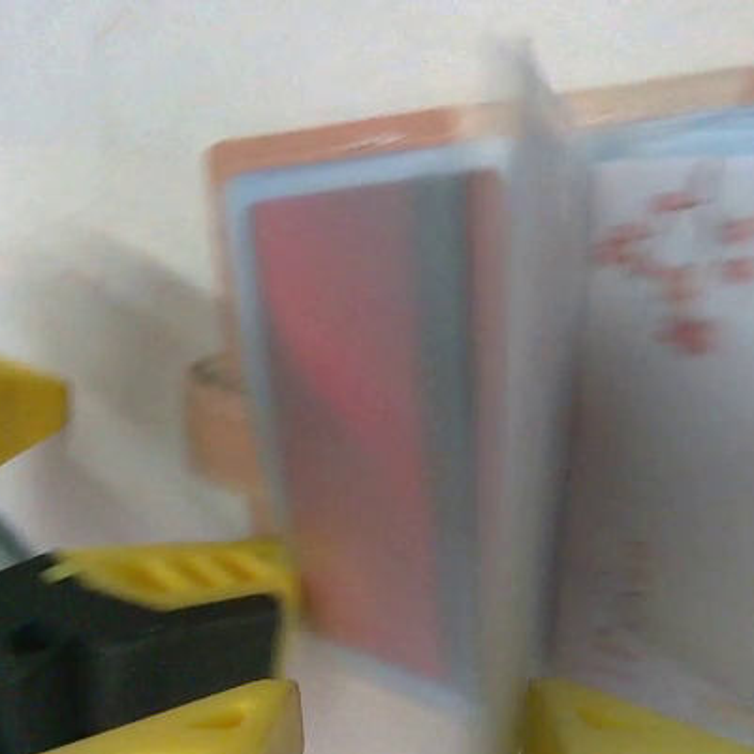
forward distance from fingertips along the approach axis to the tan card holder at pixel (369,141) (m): 0.07
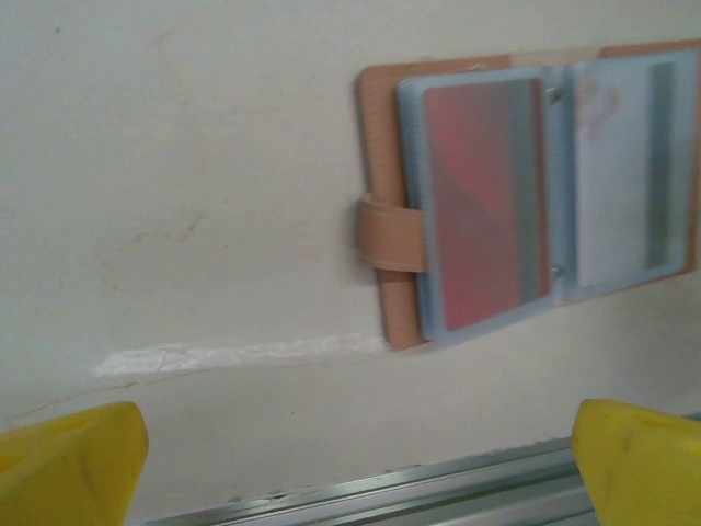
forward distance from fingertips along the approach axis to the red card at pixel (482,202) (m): 0.08
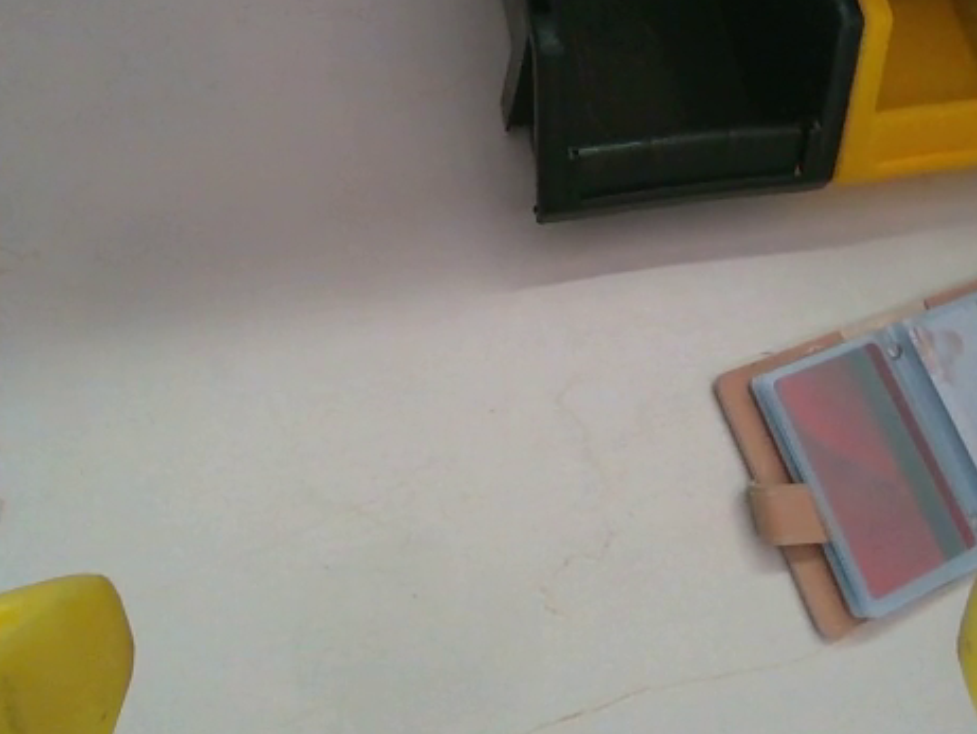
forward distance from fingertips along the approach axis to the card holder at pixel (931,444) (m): 0.20
